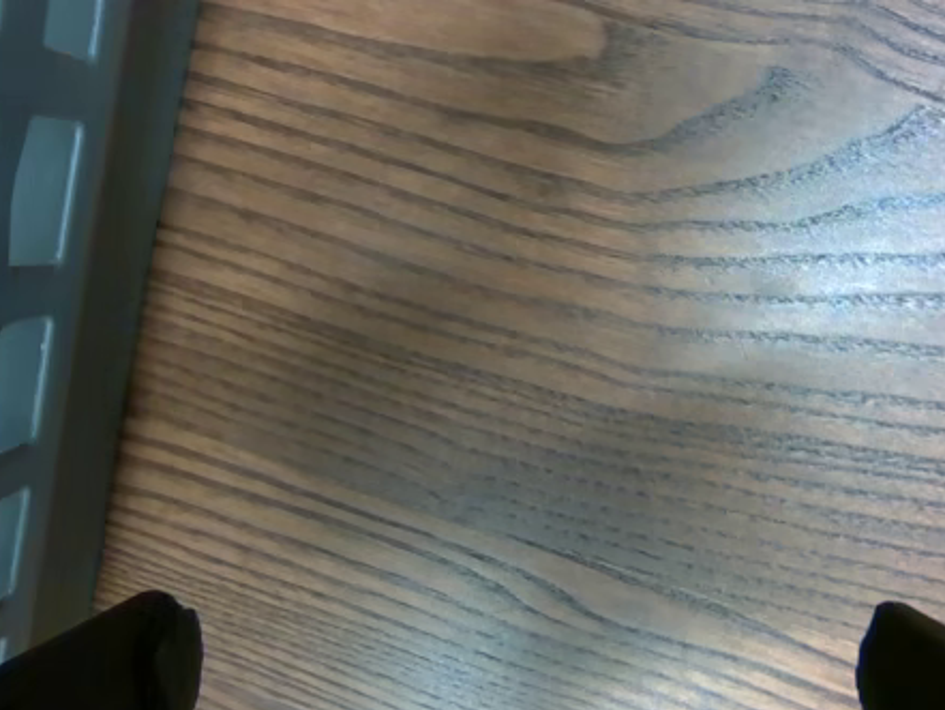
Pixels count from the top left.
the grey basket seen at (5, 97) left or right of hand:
left
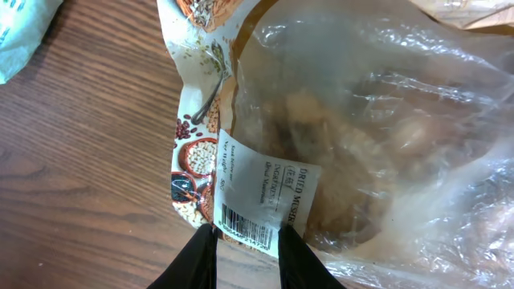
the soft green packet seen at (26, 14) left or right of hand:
left
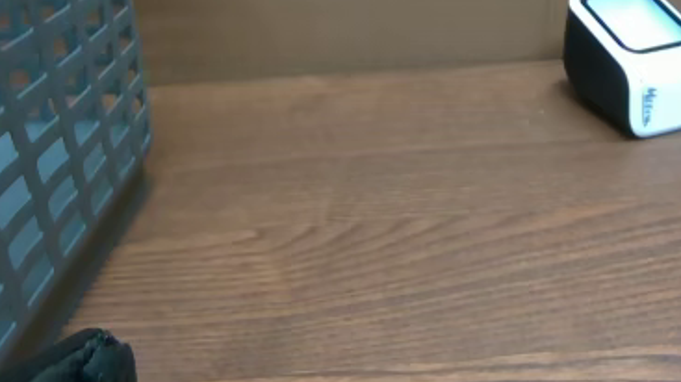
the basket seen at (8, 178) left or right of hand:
left
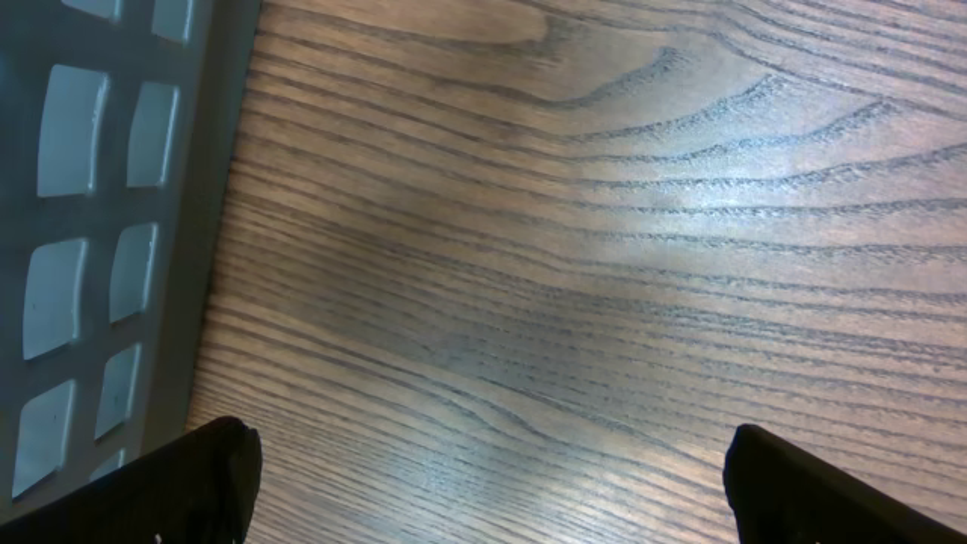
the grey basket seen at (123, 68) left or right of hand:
left
